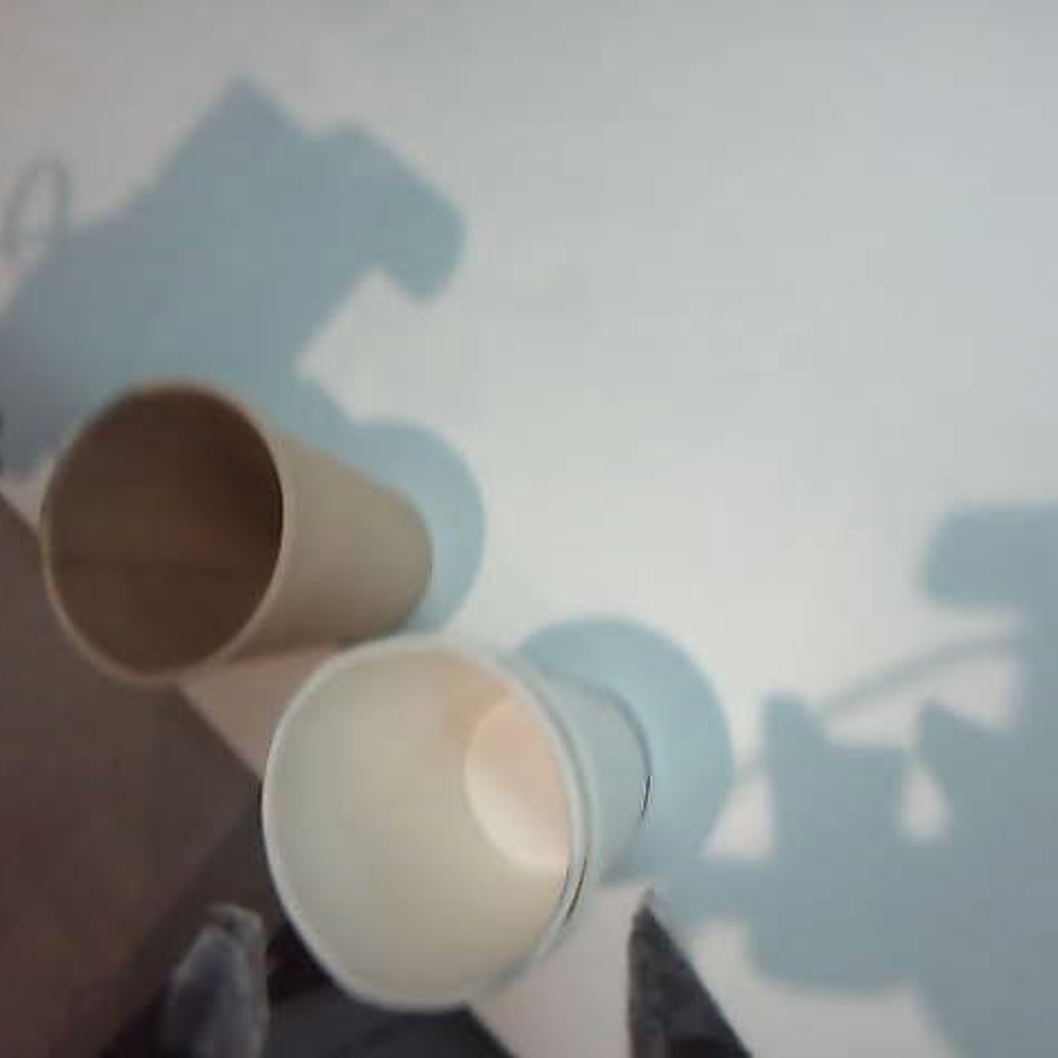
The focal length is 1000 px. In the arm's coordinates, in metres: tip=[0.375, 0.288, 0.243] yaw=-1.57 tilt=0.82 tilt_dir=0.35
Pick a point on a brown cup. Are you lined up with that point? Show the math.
Brown cup: pixel (206, 541)
Going straight down, the gripper lands at: (759, 803)
Offset right in the image ≈ -0.160 m
Offset up in the image ≈ 0.073 m
Image right, in the arm's axes = (cos(yaw), sin(yaw)) = (cos(-1.57), sin(-1.57)) = (0.001, -1.000)
Image up, in the arm's axes = (-sin(yaw), cos(yaw)) = (1.000, 0.001)
Move = offset right × image right + offset up × image up = -0.160 × (0.001, -1.000) + 0.073 × (1.000, 0.001) = (0.073, 0.160) m
Target = tip + move = (0.375, 0.288) + (0.073, 0.160) = (0.448, 0.448) m
Length of the move = √(0.073² + 0.160²) = 0.176 m
Lined up (within 0.02 m)? 0.176 ≥ 0.02, so no
